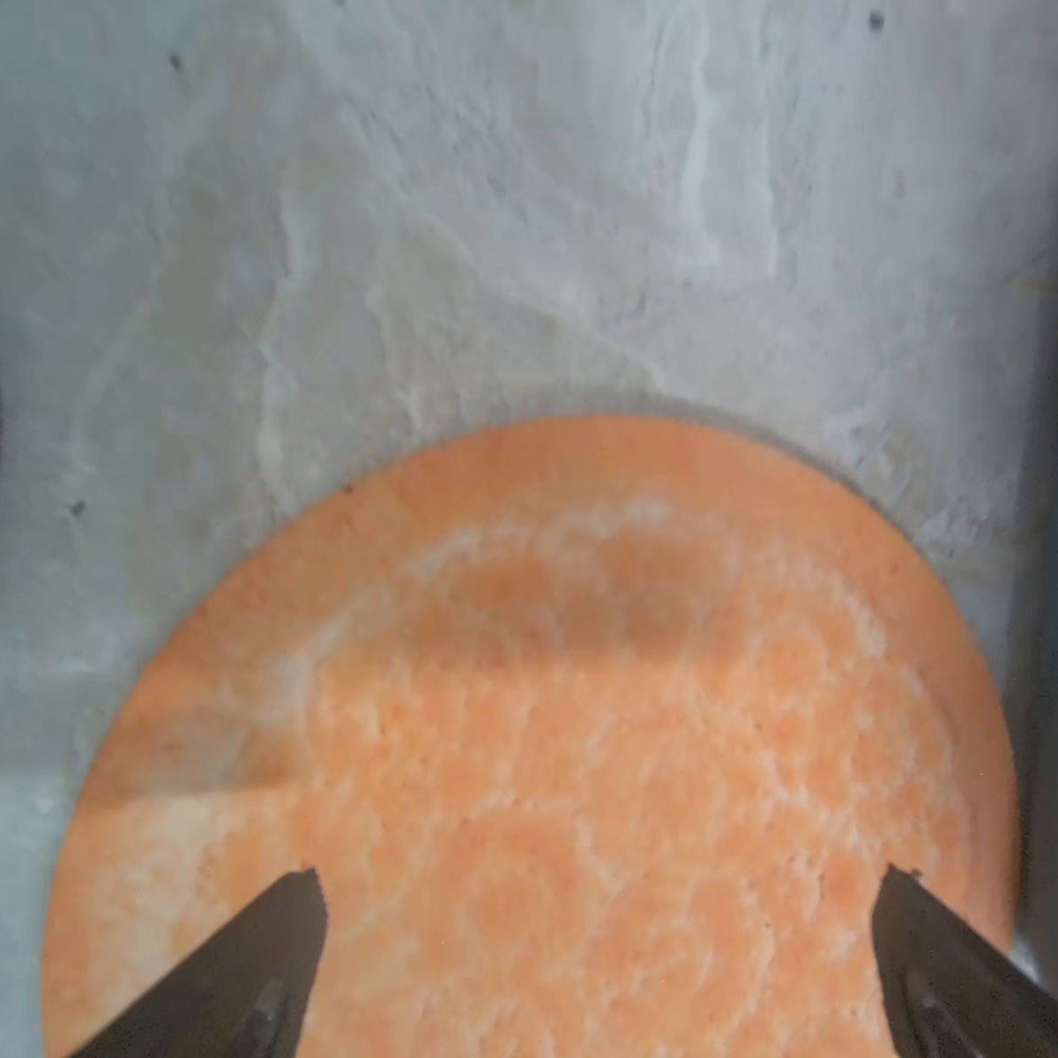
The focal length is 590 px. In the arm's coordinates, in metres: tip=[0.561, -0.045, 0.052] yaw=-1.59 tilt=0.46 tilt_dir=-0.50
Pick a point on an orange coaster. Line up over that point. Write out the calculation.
Orange coaster: at (539, 733)
Spot straight below the gripper: (580, 799)
Gap right in the image ≈ -0.008 m
Gap up in the image ≈ 0.014 m
Image right, in the arm's axes = (cos(yaw), sin(yaw)) = (cos(-1.59), sin(-1.59)) = (-0.019, -1.000)
Image up, in the arm's axes = (-sin(yaw), cos(yaw)) = (1.000, -0.019)
Move = gap right × image right + gap up × image up = -0.008 × (-0.019, -1.000) + 0.014 × (1.000, -0.019) = (0.014, 0.008) m
Goal = tip + move = (0.561, -0.045) + (0.014, 0.008) = (0.575, -0.037) m
Distance to move = √(0.014² + 0.008²) = 0.016 m
Lined up before moving (within 0.02 m)? 0.016 < 0.02, so yes
